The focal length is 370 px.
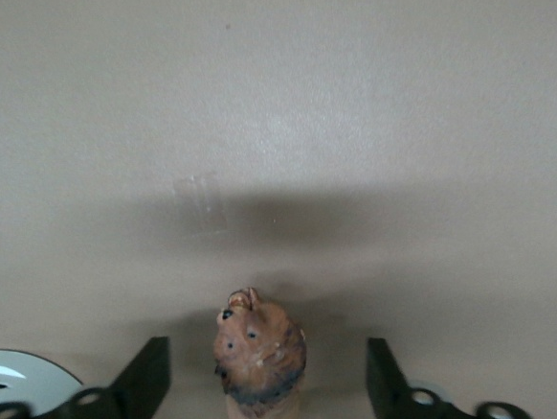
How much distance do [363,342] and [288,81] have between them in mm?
138

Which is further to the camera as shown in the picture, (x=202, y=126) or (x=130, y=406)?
(x=202, y=126)

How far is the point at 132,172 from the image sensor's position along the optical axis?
18.7 cm

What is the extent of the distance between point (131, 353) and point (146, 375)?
0.244ft

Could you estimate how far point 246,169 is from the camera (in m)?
0.185

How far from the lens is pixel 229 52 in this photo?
0.588 ft

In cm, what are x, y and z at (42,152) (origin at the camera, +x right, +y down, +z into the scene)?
(-11.7, -2.8, 18.7)

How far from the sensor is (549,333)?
18.7 cm

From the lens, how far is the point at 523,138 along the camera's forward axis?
178 mm

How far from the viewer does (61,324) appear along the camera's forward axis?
195 mm

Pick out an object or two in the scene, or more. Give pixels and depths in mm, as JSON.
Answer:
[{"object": "lion statue", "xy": [260, 357], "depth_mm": 121}]

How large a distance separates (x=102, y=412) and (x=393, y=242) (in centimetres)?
14.0

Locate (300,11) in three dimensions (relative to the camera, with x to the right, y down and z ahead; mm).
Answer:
(11, -94, 176)

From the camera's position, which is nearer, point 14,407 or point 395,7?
point 14,407

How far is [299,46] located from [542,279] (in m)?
0.170

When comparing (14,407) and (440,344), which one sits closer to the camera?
(14,407)

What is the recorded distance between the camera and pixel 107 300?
19.3 cm

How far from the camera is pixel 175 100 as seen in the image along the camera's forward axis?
18.2 centimetres
